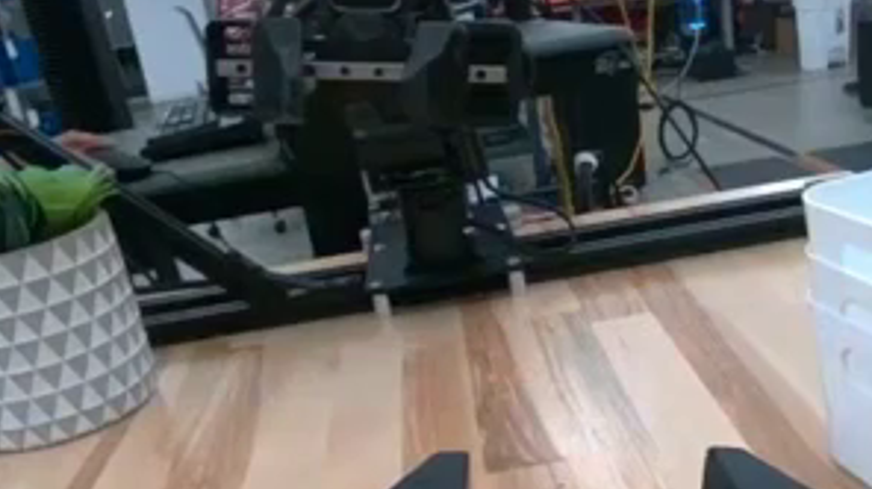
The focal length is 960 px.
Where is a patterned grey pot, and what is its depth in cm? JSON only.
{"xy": [25, 319], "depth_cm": 60.0}
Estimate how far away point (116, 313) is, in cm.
64.6
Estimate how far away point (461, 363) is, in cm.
62.3
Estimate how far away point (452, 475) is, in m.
0.098
